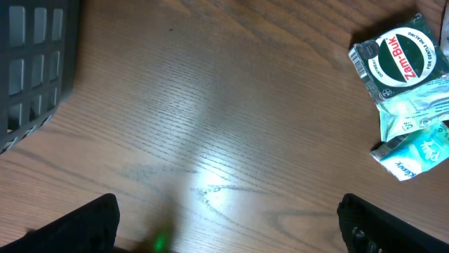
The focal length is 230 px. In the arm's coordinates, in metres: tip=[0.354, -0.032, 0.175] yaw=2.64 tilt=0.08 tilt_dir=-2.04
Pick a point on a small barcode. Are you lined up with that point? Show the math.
Small barcode: at (353, 53)
Where the gripper would land: (225, 98)
Offset right in the picture ~ 0.130 m
Offset up in the picture ~ 0.053 m
Picture right, in the arm's axes = (cos(yaw), sin(yaw)) = (cos(2.64), sin(2.64)) = (-0.877, 0.481)
Picture up, in the arm's axes = (-sin(yaw), cos(yaw)) = (-0.481, -0.877)
Move = offset right * picture right + offset up * picture up = 0.130 * (-0.877, 0.481) + 0.053 * (-0.481, -0.877) = (-0.140, 0.016) m
Goal = tip + move = (0.354, -0.032) + (-0.140, 0.016) = (0.214, -0.016) m
Length of the move = sqrt((-0.140)**2 + 0.016**2) = 0.141 m
Lined up (within 0.02 m)? 0.141 >= 0.02, so no
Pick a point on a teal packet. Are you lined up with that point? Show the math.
Teal packet: at (415, 151)
Where the gripper would land: (225, 98)
Offset right in the picture ~ 0.213 m
Offset up in the picture ~ -0.050 m
Picture right, in the arm's axes = (cos(yaw), sin(yaw)) = (cos(2.64), sin(2.64)) = (-0.877, 0.481)
Picture up, in the arm's axes = (-sin(yaw), cos(yaw)) = (-0.481, -0.877)
Move = offset right * picture right + offset up * picture up = 0.213 * (-0.877, 0.481) + (-0.050) * (-0.481, -0.877) = (-0.163, 0.146) m
Goal = tip + move = (0.354, -0.032) + (-0.163, 0.146) = (0.191, 0.114) m
Length of the move = sqrt((-0.163)**2 + 0.146**2) = 0.219 m
Lined up (within 0.02 m)? 0.219 >= 0.02, so no
